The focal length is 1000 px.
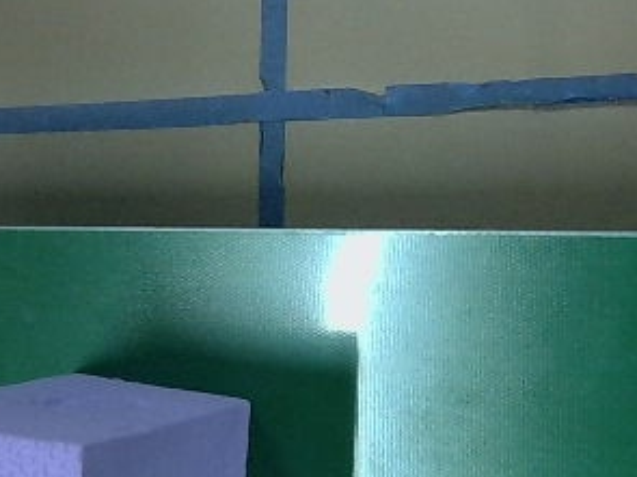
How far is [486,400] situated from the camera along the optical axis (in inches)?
8.97

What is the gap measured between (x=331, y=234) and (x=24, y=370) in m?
0.108

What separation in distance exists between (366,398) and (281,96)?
13.1 cm

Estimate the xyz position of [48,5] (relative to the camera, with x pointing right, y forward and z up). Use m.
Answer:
(-0.100, 0.392, 0.087)

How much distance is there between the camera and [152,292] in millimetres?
277

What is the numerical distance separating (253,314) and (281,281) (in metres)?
0.012

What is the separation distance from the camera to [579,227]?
288 mm

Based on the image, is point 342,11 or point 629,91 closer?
point 629,91

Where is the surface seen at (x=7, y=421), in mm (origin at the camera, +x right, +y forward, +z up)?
(-70, 233, -42)

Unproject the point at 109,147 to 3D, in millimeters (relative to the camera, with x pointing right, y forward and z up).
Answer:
(-76, 377, 33)

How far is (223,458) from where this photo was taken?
250mm

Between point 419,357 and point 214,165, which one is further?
point 214,165

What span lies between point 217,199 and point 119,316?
0.264ft

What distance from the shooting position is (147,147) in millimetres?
368

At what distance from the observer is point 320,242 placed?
251 mm

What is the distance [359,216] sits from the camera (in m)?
0.324

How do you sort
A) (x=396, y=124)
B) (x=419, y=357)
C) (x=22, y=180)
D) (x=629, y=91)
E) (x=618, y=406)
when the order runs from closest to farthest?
(x=618, y=406) → (x=419, y=357) → (x=629, y=91) → (x=396, y=124) → (x=22, y=180)

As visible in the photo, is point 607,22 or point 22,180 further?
point 22,180

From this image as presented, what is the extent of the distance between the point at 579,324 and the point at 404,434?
0.051m

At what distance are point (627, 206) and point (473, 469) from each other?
0.319 ft

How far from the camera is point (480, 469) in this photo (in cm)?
22.8

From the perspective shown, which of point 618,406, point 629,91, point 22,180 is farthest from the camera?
point 22,180

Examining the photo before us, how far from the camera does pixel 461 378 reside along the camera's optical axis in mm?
231
